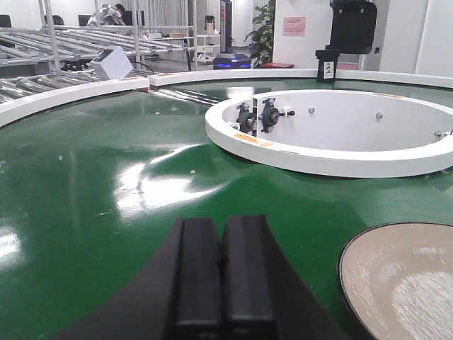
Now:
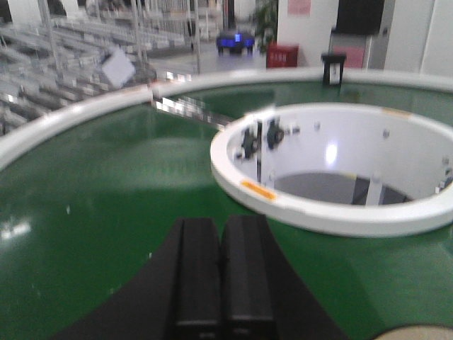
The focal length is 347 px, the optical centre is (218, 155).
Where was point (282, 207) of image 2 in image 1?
[275, 150]
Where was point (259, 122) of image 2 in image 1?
[254, 99]
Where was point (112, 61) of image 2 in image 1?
[111, 57]
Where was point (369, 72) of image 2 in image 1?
[363, 71]
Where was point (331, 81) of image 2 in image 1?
[325, 77]
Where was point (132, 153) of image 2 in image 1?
[126, 122]
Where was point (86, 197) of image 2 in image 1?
[79, 150]
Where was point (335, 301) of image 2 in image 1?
[328, 222]
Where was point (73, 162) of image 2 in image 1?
[68, 127]
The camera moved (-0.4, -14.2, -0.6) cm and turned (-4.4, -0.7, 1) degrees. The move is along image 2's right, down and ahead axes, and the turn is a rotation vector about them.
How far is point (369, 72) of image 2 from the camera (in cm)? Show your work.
In image 1: (363, 71)
Lens distortion: small
Corrected for the turn = (363, 71) rotated by (4.4, 0.7, -1) degrees = (370, 39)
Disparity in y = 39 − 72 = -33 px
Pixels from centre = 39 − 155 = -116 px
Depth = (focal length × move down − pixels from centre × move ahead) / disparity = (347 × (-14.2) − (-116) × (-0.6)) / (-33) = (-4927.4 − 69.6) / (-33) = -4997 / (-33) = 151.4 cm
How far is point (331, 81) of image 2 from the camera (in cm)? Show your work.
In image 1: (325, 77)
Lens distortion: small
Corrected for the turn = (325, 77) rotated by (4.4, 0.7, -1) degrees = (330, 46)
Disparity in y = 46 − 81 = -35 px
Pixels from centre = 46 − 155 = -109 px
Depth = (focal length × move down − pixels from centre × move ahead) / disparity = (347 × (-14.2) − (-109) × (-0.6)) / (-35) = (-4927.4 − 65.4) / (-35) = -4992.8 / (-35) = 142.7 cm
